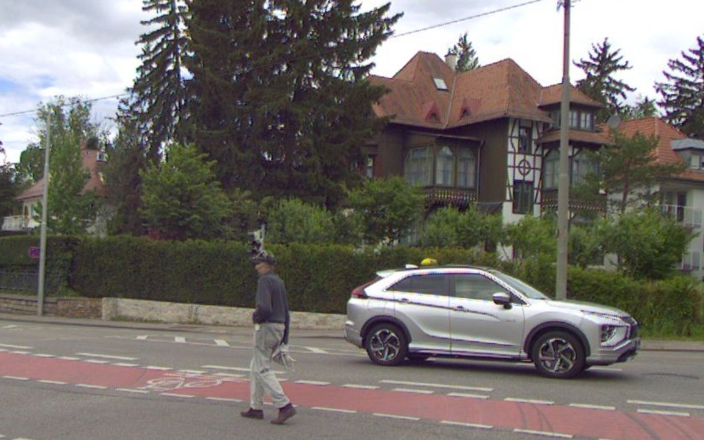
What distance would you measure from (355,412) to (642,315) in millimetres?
19895

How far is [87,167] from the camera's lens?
191 ft

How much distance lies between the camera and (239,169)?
134 ft

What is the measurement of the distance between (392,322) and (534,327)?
217cm

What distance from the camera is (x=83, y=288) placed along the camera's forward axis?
32704 mm

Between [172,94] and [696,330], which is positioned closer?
[696,330]

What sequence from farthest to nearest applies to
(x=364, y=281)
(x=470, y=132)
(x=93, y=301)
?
(x=470, y=132) → (x=93, y=301) → (x=364, y=281)

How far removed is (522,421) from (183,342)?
9413 millimetres

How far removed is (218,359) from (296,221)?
74.5ft

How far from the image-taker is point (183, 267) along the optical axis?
3084cm

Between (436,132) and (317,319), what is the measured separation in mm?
40255

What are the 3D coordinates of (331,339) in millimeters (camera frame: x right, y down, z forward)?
(-377, 2007, 14793)

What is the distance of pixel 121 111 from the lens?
5965 cm

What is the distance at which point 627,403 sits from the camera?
10.0 metres

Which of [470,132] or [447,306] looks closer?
[447,306]

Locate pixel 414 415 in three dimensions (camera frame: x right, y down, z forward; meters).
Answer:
(0.60, 1.89, 8.60)

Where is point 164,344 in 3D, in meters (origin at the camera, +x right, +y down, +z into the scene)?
(-3.62, 2.32, 15.83)

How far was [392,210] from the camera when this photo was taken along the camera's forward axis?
122 ft

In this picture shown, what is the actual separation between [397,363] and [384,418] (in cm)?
527

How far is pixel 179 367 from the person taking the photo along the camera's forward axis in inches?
476

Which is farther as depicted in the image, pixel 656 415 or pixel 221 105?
pixel 221 105

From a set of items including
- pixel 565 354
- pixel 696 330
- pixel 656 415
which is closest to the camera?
pixel 656 415

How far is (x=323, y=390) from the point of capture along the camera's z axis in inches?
397
